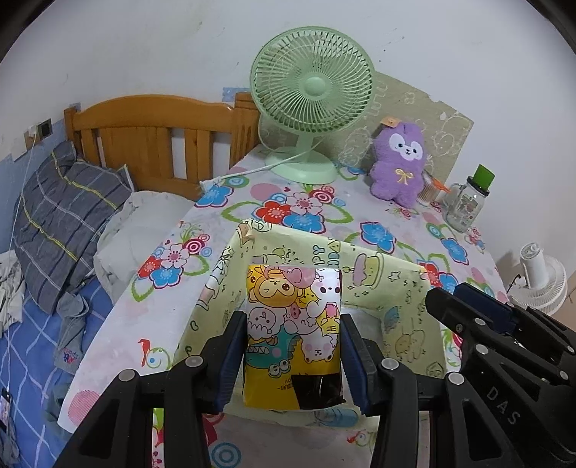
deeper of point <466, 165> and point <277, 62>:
point <466, 165>
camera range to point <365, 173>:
610 millimeters
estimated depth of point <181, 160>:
714 millimeters
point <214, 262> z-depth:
295 millimeters
